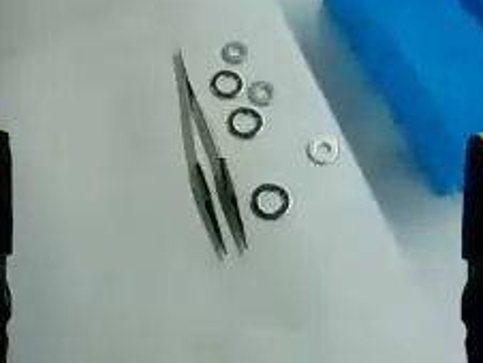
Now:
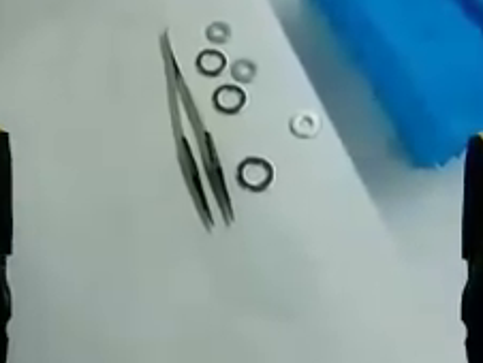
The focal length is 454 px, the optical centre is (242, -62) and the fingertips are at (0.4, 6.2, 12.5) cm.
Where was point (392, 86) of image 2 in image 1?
[412, 110]
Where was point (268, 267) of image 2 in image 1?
[280, 296]
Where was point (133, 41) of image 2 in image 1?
[146, 62]
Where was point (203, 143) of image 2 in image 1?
[217, 169]
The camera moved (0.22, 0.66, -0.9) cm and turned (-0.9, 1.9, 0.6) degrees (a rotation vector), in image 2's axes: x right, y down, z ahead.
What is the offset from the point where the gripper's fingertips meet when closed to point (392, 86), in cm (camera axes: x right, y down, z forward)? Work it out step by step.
Match in image 1: (412, 110)
Lens distortion: too large to triangulate
Depth by eye ≈ 21.2 cm
Right of the camera ≈ 7.6 cm
Down from the camera ≈ 7.5 cm
From the fingertips = (right, down, depth) - fingertips = (7.6, 7.5, 21.2) - (0.4, 6.2, 12.5) = (7.2, 1.3, 8.7) cm
Would the fingertips close on that exact spot? no
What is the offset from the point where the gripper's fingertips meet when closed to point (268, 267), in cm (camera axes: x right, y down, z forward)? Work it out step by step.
Match in image 1: (280, 296)
Lens distortion: too large to triangulate
Depth by eye ≈ 16.1 cm
Right of the camera ≈ 1.1 cm
Down from the camera ≈ 14.5 cm
From the fingertips = (right, down, depth) - fingertips = (1.1, 14.5, 16.1) - (0.4, 6.2, 12.5) = (0.7, 8.3, 3.6) cm
Would the fingertips close on that exact spot? no
